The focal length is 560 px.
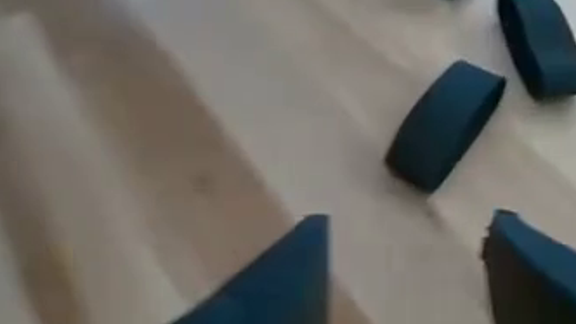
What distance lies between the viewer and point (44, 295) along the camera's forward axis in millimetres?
202

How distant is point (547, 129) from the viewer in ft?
0.674

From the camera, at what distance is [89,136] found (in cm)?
23.9

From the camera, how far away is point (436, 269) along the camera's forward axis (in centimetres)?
18.3

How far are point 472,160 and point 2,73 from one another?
0.210m

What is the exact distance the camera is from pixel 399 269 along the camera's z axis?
186mm

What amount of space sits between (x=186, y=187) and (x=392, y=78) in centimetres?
9.4

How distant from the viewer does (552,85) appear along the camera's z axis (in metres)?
0.202

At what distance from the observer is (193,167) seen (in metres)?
0.222

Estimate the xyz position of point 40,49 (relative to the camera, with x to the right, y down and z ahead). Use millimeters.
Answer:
(-113, -52, 274)

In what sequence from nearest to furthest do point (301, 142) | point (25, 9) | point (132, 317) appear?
point (132, 317) → point (301, 142) → point (25, 9)

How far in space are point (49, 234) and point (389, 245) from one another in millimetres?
122

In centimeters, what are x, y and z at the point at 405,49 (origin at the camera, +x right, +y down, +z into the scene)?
(5.1, -4.9, 23.9)

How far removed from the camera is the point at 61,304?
200 mm

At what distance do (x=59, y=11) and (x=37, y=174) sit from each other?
3.82 inches

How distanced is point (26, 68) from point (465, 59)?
19.5cm

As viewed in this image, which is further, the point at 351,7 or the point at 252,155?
the point at 351,7

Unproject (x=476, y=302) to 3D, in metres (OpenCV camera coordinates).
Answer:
(0.060, 0.045, 0.175)

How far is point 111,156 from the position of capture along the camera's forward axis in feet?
0.759

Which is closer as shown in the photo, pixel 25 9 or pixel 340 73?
pixel 340 73

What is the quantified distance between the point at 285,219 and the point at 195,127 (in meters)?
0.058

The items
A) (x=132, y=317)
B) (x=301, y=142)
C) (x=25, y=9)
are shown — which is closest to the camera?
(x=132, y=317)
